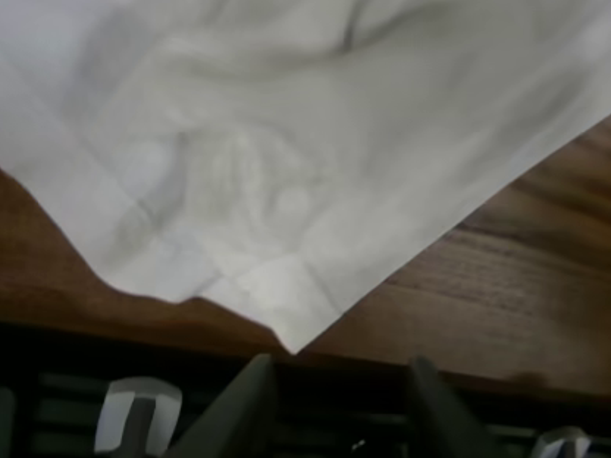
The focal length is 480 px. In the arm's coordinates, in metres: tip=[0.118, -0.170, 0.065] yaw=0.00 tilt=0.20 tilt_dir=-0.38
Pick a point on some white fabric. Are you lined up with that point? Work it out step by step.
White fabric: at (201, 151)
Spot straight below the gripper: (303, 212)
Offset right in the image ≈ -0.029 m
Offset up in the image ≈ 0.020 m
Image right, in the arm's axes = (cos(yaw), sin(yaw)) = (cos(0.00), sin(0.00)) = (1.000, 0.000)
Image up, in the arm's axes = (-sin(yaw), cos(yaw)) = (0.000, 1.000)
Move = offset right × image right + offset up × image up = -0.029 × (1.000, 0.000) + 0.020 × (0.000, 1.000) = (-0.029, 0.020) m
Goal = tip + move = (0.118, -0.170) + (-0.029, 0.020) = (0.089, -0.150) m
Distance to move = √((-0.029)² + 0.020²) = 0.035 m
Lined up (within 0.02 m)? 0.035 ≥ 0.02, so no
